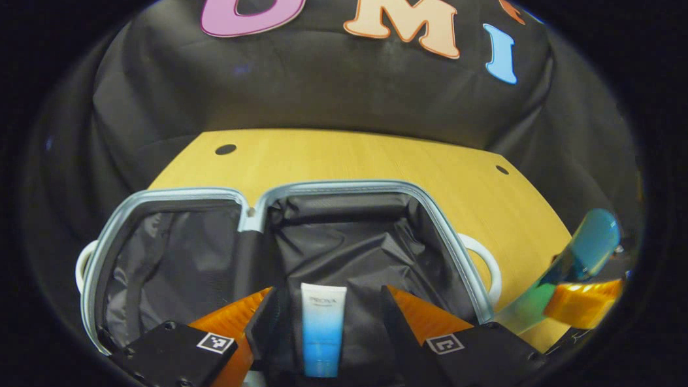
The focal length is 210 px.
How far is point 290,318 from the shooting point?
0.586 ft

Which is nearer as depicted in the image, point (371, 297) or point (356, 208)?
point (371, 297)

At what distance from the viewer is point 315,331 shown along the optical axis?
165 millimetres

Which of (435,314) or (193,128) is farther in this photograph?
(193,128)

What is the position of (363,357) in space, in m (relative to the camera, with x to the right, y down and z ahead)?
(0.025, 0.195, 0.156)

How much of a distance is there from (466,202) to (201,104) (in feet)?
2.42

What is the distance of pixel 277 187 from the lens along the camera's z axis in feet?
0.82

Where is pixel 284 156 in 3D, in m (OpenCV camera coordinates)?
(-0.132, -0.096, 0.450)

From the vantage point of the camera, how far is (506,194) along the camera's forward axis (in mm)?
466

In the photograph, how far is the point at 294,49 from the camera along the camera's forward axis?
372mm

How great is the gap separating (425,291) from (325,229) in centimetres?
16.7

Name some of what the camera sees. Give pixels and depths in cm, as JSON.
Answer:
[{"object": "white-and-blue tube", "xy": [323, 327], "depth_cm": 17.0}]

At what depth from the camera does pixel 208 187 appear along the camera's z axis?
237 mm

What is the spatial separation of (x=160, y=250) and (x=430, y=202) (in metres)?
0.37

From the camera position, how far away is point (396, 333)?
0.284 ft

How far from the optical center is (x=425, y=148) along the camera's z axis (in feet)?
1.91

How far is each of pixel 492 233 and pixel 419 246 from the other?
0.685ft

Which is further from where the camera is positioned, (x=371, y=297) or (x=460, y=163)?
(x=460, y=163)
